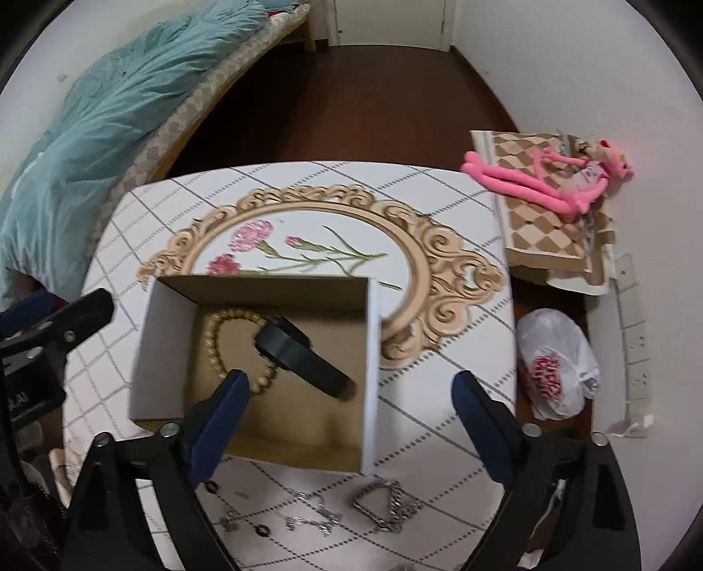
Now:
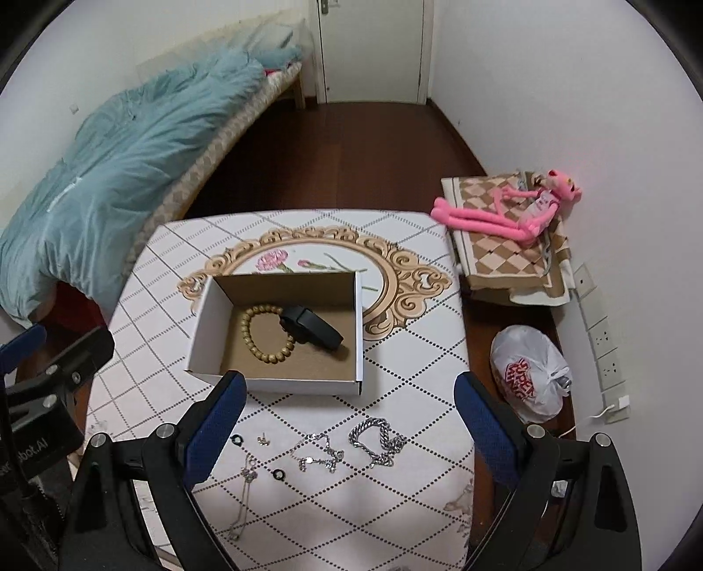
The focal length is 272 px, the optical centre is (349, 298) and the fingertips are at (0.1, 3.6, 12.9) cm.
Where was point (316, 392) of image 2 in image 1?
[308, 445]
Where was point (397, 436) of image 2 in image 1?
[410, 500]
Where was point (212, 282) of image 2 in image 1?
[158, 284]
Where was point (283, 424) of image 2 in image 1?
[266, 477]
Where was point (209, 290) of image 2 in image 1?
[152, 297]
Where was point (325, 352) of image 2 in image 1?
[319, 390]
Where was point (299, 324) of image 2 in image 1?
[280, 361]
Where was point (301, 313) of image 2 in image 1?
[283, 346]
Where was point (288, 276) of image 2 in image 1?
[265, 279]
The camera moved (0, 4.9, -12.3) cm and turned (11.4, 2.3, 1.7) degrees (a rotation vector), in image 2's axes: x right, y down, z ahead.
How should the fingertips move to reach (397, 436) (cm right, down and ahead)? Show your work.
Match in image 1: (410, 500)
Lens distortion: too large to triangulate
Estimated depth: about 26.4 cm
Right of the camera: about 5.2 cm
Down from the camera: about 15.0 cm
From the fingertips = (right, down, depth) - fingertips = (5.2, 15.0, 26.4) - (0.1, 3.6, 12.9) = (5.1, 11.4, 13.5) cm
Between the fingers? no
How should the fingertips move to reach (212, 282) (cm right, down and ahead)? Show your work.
Match in image 1: (158, 284)
Lens distortion: too large to triangulate
Estimated depth: about 29.7 cm
Right of the camera: about -16.4 cm
Down from the camera: about -1.9 cm
From the fingertips = (right, down, depth) - fingertips = (-16.4, -1.9, 29.7) - (0.1, 3.6, 12.9) = (-16.5, -5.5, 16.8) cm
Between the fingers? no
